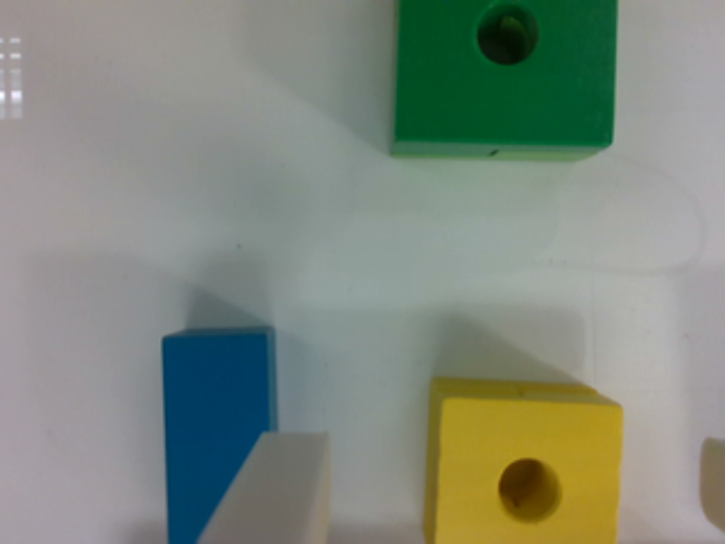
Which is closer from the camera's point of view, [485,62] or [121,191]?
[485,62]

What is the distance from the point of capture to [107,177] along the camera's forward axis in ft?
0.72

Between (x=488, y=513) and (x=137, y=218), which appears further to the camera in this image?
(x=137, y=218)

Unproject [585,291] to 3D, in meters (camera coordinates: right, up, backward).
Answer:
(0.070, -0.007, -0.221)

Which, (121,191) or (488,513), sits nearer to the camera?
(488,513)

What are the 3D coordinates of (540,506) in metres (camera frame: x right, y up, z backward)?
(0.050, -0.066, -0.197)

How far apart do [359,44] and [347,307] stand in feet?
0.27

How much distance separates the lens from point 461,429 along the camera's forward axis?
19.0cm

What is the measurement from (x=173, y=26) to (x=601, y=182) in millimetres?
143

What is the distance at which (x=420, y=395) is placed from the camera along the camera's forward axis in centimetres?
22.1

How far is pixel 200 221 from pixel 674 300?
0.497 ft

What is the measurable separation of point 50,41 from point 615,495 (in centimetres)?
21.4

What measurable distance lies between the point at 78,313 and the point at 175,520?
0.237 ft

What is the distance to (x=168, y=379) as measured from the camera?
7.51 inches

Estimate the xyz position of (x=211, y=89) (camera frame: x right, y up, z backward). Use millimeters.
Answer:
(-48, 57, -218)

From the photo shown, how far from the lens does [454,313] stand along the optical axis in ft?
0.72

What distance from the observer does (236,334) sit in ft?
0.63

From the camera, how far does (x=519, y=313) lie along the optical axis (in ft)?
0.72

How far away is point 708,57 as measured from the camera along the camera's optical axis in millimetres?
220

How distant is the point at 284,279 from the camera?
0.22 m

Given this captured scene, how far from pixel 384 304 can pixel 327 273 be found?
21mm
